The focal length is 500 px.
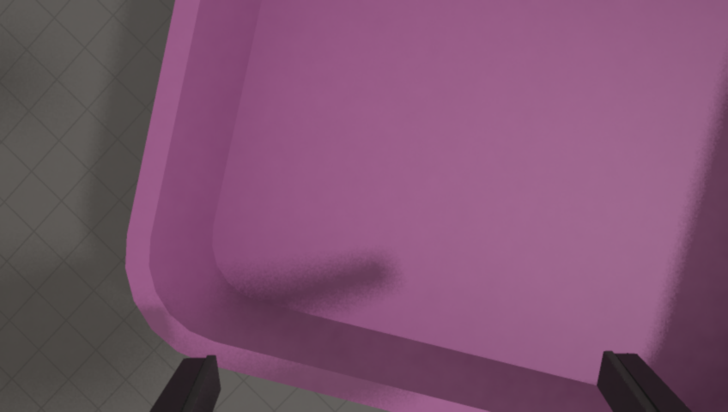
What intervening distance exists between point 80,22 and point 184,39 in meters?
0.086

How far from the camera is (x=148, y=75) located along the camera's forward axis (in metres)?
0.193

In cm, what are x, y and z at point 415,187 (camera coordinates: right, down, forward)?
(1.9, -0.7, 18.5)

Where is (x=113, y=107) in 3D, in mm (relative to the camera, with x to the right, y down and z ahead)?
(-98, -38, 195)

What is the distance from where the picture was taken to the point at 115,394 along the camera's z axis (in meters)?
0.199

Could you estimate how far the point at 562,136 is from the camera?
7.11 inches

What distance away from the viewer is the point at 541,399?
156 millimetres

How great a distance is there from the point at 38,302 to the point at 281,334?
0.111m

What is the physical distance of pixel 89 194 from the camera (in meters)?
0.197

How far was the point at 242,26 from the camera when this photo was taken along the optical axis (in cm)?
17.3

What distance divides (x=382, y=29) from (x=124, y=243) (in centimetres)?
13.0

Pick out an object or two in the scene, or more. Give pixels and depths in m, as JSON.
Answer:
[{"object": "bin", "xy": [441, 197], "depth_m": 0.184}]

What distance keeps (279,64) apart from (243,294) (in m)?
0.088

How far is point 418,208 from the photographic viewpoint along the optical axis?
18.5 cm

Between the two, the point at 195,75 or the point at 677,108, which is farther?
the point at 677,108

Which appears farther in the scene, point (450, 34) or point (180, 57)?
point (450, 34)

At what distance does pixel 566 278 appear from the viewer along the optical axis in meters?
0.182

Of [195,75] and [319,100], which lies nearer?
[195,75]
